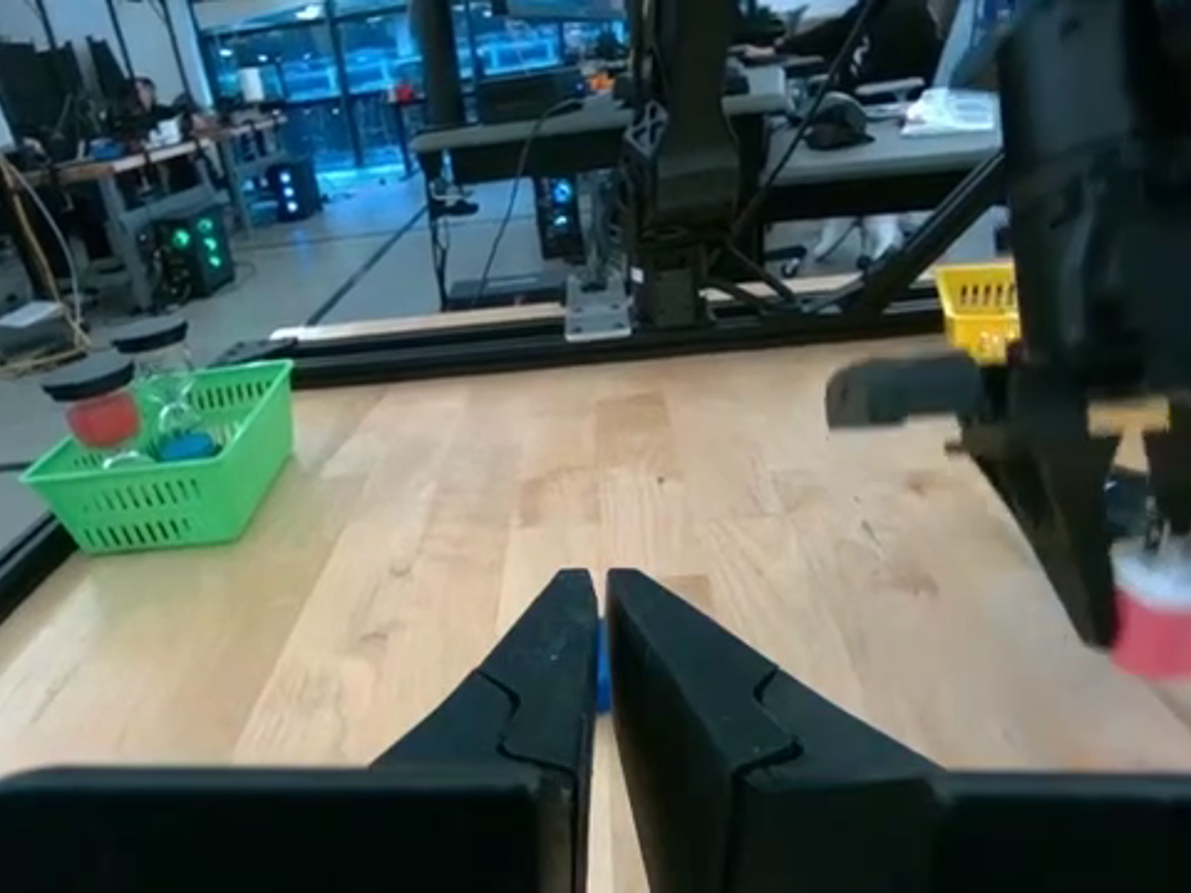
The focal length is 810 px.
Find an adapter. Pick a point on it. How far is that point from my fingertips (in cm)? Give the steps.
Where the fingertips would meet: at (591, 595), depth ≈ 11.0 cm
Adapter: at (1174, 616), depth ≈ 23.9 cm
Forward = object depth - fingertip depth = 23.9 - 11.0 = 12.9 cm
Right of the fingertips ≈ 18.8 cm
Down from the fingertips ≈ 3.0 cm
Total distance = √(forward² + right² + down²) = √(12.9² + 18.8² + 3.0²) = 23.0 cm
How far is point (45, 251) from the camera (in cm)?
369.3
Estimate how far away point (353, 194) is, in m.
4.289
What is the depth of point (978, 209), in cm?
55.2
